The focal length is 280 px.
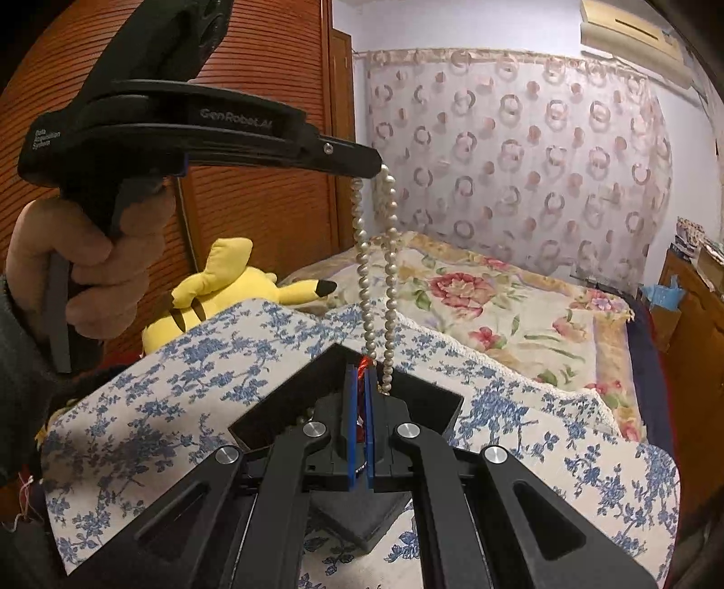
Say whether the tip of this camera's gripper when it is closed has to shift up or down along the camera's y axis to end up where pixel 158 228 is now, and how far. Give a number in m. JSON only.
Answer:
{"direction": "up", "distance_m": 0.074}

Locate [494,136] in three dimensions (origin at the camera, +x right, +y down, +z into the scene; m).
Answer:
(0.884, -1.114, 1.434)

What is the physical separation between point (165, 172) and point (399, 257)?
1.160 m

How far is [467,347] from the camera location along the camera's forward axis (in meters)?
0.723

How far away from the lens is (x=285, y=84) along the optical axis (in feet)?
2.663

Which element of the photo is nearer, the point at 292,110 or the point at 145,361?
the point at 292,110

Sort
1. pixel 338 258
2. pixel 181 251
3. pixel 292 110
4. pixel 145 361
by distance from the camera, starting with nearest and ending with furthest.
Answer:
pixel 292 110, pixel 145 361, pixel 181 251, pixel 338 258

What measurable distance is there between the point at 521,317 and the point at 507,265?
0.401 meters

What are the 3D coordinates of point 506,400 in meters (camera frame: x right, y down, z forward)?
(0.149, 0.096, 0.245)

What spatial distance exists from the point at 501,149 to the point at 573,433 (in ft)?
6.073

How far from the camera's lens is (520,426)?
0.710ft

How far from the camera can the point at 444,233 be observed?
1984mm

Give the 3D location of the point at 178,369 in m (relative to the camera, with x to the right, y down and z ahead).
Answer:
(-0.238, 0.084, 0.302)

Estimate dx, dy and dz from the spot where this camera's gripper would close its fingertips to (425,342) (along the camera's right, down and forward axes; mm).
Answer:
(164, 56, 567)

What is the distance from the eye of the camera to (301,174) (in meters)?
1.056

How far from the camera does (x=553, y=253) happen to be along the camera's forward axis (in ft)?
5.086

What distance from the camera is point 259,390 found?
27.8cm

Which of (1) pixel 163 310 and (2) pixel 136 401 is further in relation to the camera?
(1) pixel 163 310

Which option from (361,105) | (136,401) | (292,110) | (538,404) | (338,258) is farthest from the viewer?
(361,105)

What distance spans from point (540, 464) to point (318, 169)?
0.278 m

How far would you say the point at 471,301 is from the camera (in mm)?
935

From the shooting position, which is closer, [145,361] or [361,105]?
[145,361]

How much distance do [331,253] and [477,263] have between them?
0.707 metres

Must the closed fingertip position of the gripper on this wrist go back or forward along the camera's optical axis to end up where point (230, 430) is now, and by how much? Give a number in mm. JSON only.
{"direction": "forward", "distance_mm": 42}

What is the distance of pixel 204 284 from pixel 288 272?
1.964 ft

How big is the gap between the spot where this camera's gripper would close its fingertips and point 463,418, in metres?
0.160

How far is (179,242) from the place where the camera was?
749 mm
